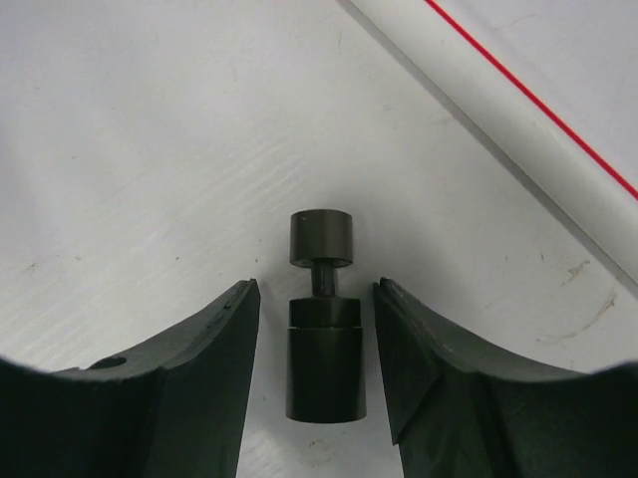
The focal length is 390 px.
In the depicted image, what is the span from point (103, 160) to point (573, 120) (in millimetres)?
193

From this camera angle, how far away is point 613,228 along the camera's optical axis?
13.9cm

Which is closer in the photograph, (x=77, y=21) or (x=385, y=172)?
(x=385, y=172)

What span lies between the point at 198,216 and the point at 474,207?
0.371ft

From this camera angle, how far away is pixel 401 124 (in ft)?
0.533

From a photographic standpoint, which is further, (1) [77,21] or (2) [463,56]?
(1) [77,21]

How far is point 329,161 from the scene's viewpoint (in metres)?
0.163

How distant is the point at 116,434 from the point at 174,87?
0.160m

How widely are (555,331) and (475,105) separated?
9.1 centimetres

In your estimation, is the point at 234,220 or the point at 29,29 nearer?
the point at 234,220

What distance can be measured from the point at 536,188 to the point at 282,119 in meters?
0.108

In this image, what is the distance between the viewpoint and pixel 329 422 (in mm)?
122

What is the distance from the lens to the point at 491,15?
16.7cm

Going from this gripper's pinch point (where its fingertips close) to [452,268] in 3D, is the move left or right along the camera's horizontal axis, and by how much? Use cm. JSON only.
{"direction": "right", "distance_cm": 5.3}

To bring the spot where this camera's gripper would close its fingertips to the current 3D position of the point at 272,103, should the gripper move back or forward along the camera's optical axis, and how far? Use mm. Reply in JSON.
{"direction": "forward", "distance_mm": 20}

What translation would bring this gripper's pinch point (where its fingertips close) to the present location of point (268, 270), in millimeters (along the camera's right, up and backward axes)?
(-19, 7, -8)

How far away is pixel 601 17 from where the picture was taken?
0.163 meters

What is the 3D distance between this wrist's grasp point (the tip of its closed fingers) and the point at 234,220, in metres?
0.046

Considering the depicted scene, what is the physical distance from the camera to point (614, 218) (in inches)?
5.37

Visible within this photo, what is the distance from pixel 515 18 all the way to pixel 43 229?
226 millimetres

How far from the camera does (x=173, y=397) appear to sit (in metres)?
0.066

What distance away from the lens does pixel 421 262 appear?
0.153 metres

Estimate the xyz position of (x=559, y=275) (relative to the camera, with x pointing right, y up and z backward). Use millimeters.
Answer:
(92, -12, -148)

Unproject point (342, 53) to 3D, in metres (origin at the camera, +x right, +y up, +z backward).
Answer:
(0.010, 0.084, -0.170)

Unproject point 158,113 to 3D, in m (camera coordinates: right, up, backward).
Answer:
(-0.073, 0.059, -0.174)
